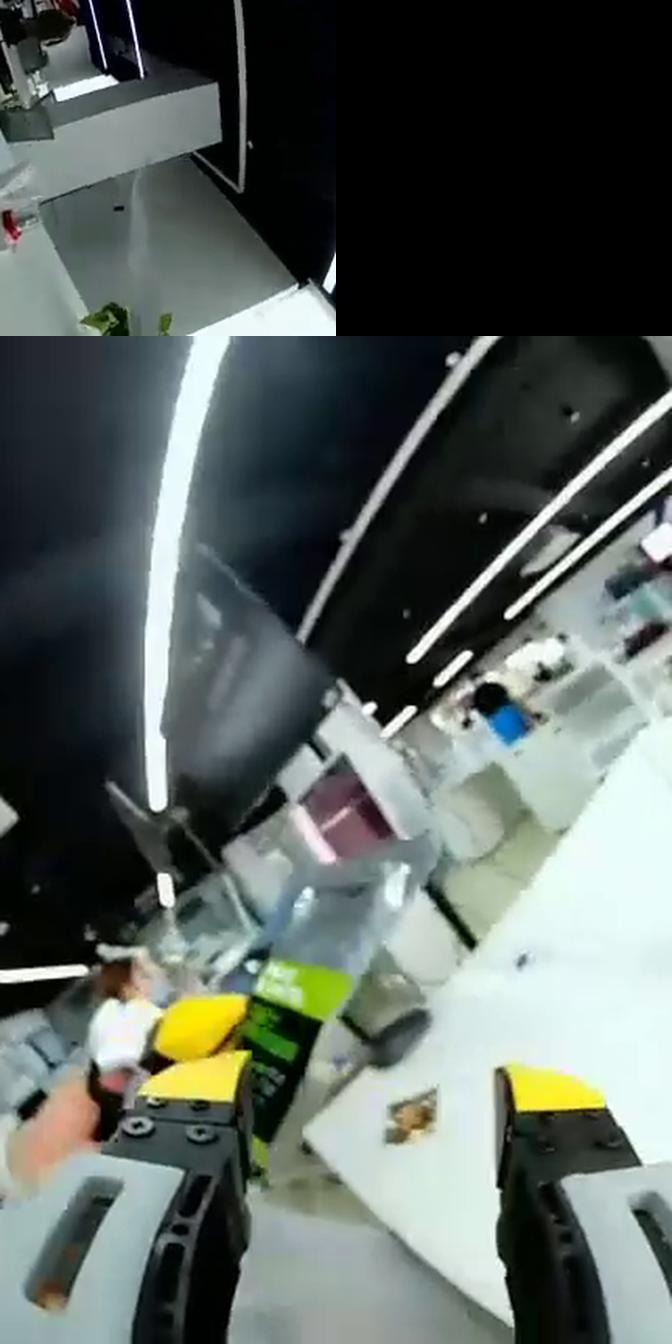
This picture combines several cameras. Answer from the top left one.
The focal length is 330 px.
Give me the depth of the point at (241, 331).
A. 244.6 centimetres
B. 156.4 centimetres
A

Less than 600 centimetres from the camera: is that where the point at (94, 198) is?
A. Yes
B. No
A

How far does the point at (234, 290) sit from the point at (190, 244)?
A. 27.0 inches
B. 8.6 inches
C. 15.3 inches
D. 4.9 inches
A

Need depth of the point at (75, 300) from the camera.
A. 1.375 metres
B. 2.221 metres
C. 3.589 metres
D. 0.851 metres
A

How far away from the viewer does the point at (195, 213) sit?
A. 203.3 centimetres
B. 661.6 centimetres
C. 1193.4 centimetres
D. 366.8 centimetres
D

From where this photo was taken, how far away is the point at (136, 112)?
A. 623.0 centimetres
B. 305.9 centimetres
B

